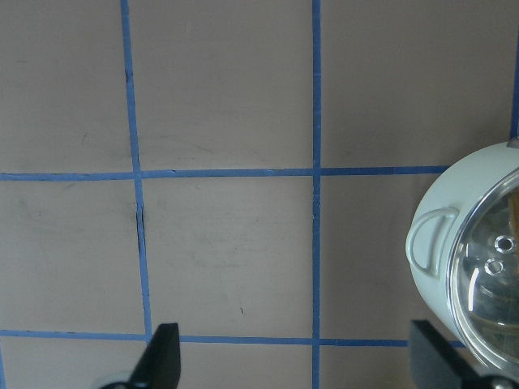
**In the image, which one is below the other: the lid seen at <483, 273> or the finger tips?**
the finger tips

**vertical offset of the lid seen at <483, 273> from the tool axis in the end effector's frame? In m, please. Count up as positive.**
-0.063

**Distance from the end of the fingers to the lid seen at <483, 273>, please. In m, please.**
0.373

